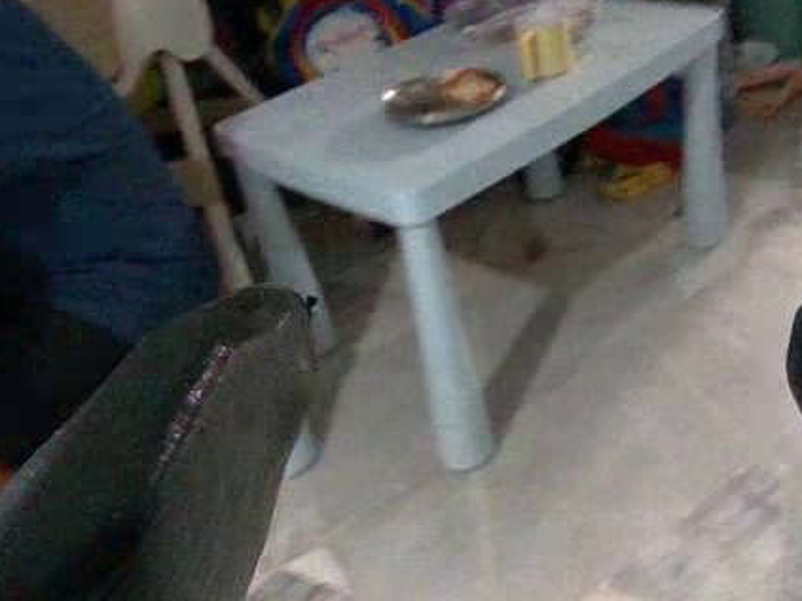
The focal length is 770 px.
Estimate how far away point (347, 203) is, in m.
0.957
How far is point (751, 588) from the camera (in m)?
0.909
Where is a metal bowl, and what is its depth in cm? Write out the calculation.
Location: (457, 93)
Edges: (387, 109), (506, 84)
Apparent span = √((506 − 387)² + (109 − 84)²) = 122 px
Actual span ≈ 16.9 cm
Distance from the camera = focal length × actual span ÷ apparent span = 770 × 16.9 ÷ 122 = 106.7 cm
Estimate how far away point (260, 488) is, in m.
0.083
